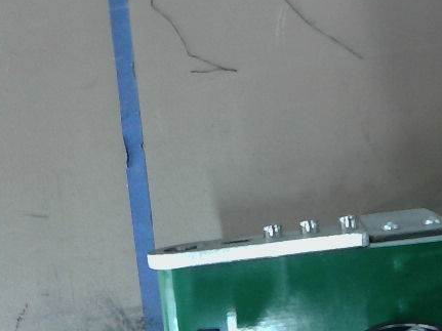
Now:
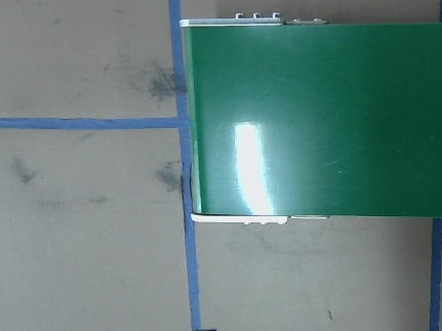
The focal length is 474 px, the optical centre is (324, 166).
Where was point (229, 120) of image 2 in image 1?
out of view
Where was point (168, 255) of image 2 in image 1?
out of view
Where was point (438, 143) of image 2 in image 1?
out of view
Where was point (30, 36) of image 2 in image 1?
out of view
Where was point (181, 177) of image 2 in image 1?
out of view
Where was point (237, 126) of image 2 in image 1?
out of view
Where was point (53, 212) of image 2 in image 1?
out of view
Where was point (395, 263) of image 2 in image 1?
out of view
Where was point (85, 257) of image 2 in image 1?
out of view
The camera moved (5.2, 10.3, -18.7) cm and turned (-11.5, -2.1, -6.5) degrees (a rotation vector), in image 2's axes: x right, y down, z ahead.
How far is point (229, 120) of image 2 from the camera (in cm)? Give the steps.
Same point in image 1: out of view, so can't triangulate
Depth: about 37.8 cm
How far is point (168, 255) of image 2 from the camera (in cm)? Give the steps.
Same point in image 1: out of view, so can't triangulate
Depth: about 47.6 cm
